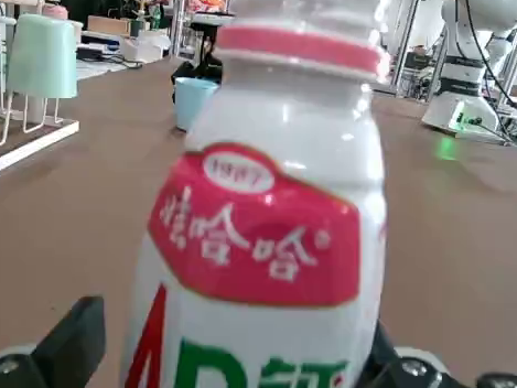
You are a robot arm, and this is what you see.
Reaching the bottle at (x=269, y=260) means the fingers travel 13 millimeters right, 44 millimeters up and 75 millimeters back.
